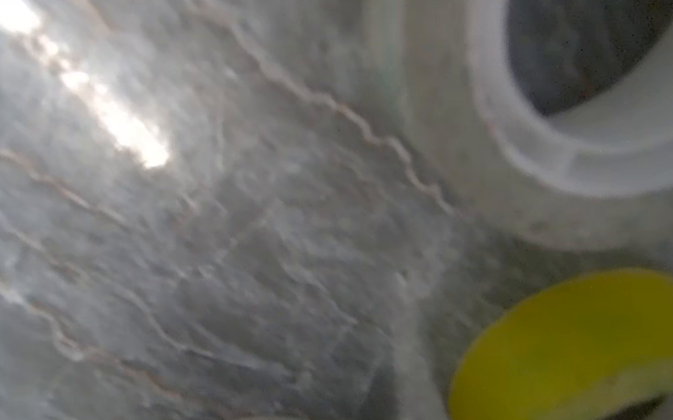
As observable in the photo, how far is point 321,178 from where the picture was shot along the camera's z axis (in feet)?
0.21

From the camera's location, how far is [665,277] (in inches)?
3.18

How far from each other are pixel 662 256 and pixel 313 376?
60 mm

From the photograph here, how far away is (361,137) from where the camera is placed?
6.3 centimetres

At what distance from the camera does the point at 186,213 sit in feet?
0.21

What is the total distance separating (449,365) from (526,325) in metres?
0.01

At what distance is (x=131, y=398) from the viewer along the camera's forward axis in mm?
75

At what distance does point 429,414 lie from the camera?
87 mm

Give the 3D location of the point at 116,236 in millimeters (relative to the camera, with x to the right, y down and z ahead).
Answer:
(-34, 4, 62)

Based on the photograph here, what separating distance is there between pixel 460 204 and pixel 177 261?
44mm

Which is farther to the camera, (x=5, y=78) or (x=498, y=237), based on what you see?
(x=498, y=237)

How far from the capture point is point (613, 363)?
0.222 ft

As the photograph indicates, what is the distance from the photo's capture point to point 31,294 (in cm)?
6.3

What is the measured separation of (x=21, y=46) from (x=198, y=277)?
0.04 metres

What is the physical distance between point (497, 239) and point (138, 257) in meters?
0.06

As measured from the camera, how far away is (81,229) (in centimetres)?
6.1

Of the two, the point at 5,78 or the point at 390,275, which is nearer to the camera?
the point at 5,78

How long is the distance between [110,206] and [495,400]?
6.6 cm

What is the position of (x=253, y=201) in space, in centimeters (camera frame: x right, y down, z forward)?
(-1.3, -0.1, 6.4)

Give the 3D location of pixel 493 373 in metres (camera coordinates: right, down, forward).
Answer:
(0.025, 0.025, 0.075)
